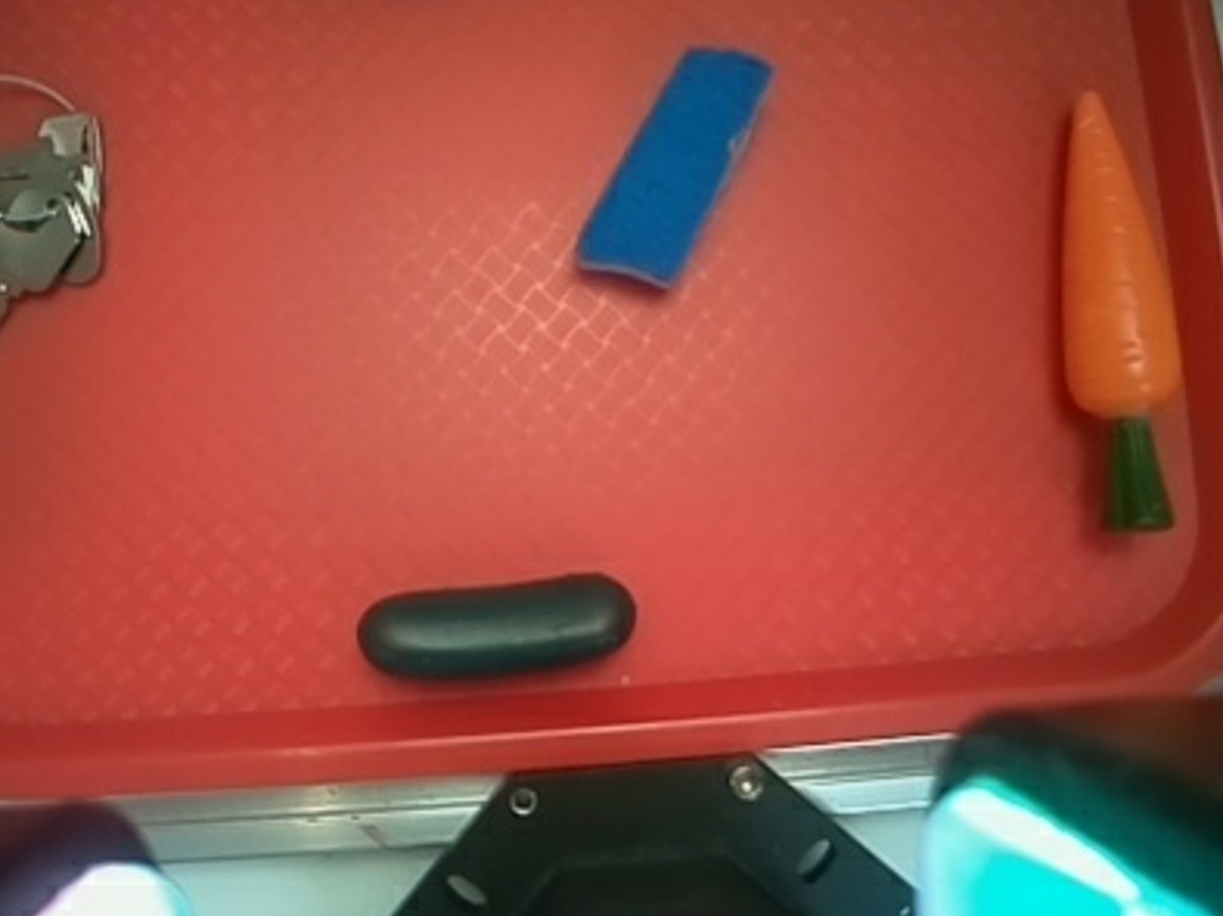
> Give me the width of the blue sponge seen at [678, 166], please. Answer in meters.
0.029 m
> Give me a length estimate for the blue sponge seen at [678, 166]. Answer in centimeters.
7.0 cm
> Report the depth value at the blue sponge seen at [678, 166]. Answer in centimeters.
28.4 cm
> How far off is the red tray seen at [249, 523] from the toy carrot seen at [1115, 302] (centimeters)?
24.8 cm
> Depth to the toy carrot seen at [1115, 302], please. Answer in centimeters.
27.5 cm
